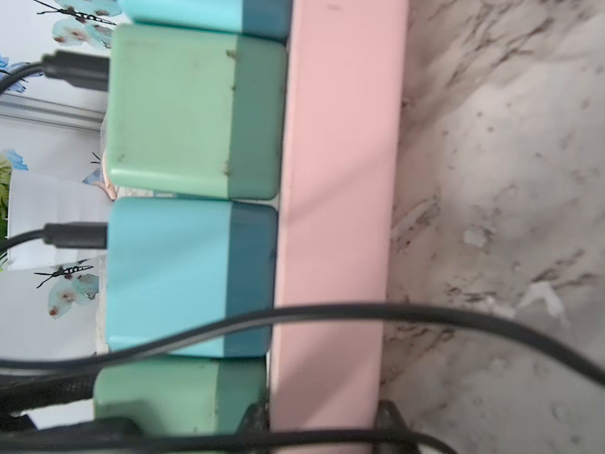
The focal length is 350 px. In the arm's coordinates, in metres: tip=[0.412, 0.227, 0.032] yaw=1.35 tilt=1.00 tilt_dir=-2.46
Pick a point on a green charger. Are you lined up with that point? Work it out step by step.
Green charger: at (195, 113)
Spot straight below the gripper: (374, 403)
Error right in the picture ~ -0.002 m
Error up in the picture ~ 0.072 m
Picture right, in the arm's axes = (cos(yaw), sin(yaw)) = (cos(1.35), sin(1.35)) = (0.219, 0.976)
Picture up, in the arm's axes = (-sin(yaw), cos(yaw)) = (-0.976, 0.219)
Move = error right * picture right + error up * picture up = -0.002 * (0.219, 0.976) + 0.072 * (-0.976, 0.219) = (-0.071, 0.014) m
Goal = tip + move = (0.412, 0.227) + (-0.071, 0.014) = (0.341, 0.241) m
Length of the move = sqrt((-0.071)**2 + 0.014**2) = 0.072 m
Lined up (within 0.02 m)? 0.072 >= 0.02, so no
